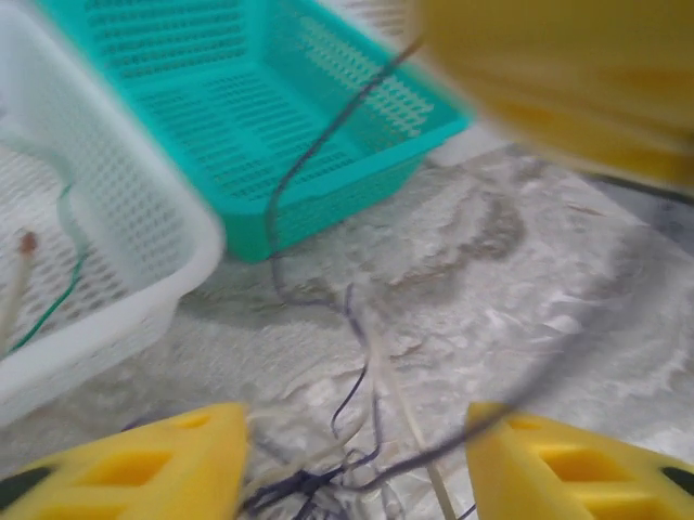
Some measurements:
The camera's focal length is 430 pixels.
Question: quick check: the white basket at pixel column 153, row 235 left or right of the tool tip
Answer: left

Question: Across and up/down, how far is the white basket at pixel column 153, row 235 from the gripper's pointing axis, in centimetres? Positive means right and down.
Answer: [-13.7, 3.6]

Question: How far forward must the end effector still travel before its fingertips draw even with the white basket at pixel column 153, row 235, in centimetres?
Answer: 19.3

